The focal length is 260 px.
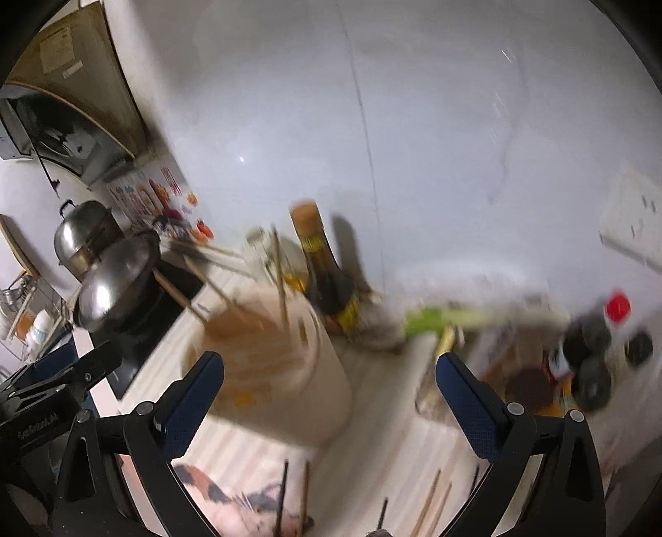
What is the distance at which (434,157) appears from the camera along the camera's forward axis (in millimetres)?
206

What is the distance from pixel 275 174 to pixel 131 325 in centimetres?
42.6

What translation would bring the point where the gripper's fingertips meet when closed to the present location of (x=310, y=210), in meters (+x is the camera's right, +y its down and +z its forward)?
(-0.028, -0.112, 0.140)

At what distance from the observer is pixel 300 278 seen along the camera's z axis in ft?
1.406

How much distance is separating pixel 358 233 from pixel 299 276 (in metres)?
0.151

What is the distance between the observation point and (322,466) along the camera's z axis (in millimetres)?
244

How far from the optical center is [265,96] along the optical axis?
0.735 ft

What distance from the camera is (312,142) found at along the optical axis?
25.3 centimetres

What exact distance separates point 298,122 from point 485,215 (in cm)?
22.4

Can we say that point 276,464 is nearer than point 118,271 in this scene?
Yes

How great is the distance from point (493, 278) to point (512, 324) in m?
0.060

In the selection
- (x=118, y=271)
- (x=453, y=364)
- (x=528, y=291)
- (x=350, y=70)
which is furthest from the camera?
(x=118, y=271)

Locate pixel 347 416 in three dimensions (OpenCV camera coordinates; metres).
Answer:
(0.016, 0.169, 0.278)

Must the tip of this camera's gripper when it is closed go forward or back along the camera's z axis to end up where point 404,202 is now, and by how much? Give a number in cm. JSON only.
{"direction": "forward", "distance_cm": 13.1}

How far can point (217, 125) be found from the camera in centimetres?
28.1

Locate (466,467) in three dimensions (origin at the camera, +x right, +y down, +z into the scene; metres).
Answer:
(0.153, 0.218, 0.200)

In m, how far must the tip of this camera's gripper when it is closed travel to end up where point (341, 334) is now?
0.243

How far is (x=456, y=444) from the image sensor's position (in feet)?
0.740

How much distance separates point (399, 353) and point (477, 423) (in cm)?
27.1

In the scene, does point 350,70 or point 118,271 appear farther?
point 118,271

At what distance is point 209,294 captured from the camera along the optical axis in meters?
0.488

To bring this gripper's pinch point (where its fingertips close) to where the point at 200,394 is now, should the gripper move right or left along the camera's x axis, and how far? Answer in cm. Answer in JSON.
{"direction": "left", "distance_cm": 5.1}

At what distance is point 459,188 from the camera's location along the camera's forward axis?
0.709 feet

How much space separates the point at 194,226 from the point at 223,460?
1.670ft

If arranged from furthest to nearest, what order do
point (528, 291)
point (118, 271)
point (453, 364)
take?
point (118, 271) > point (528, 291) > point (453, 364)

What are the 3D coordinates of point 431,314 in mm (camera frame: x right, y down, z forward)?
(113, 41, 277)
